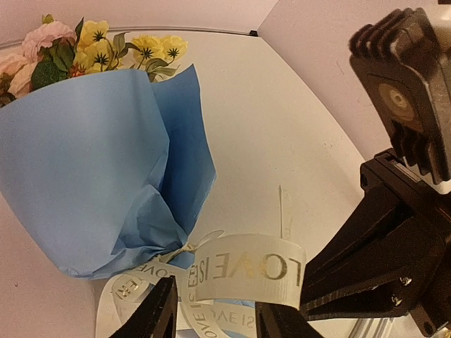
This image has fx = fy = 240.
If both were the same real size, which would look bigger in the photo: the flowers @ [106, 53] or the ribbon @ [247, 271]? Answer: the ribbon
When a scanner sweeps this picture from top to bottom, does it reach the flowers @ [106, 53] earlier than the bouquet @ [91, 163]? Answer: yes
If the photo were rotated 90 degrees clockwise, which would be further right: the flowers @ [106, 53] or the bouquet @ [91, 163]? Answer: the flowers
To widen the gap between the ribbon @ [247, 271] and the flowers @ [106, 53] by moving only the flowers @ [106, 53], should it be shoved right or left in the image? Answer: left
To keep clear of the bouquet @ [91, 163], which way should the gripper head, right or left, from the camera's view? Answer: right
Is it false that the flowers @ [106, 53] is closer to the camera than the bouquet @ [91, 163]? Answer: yes
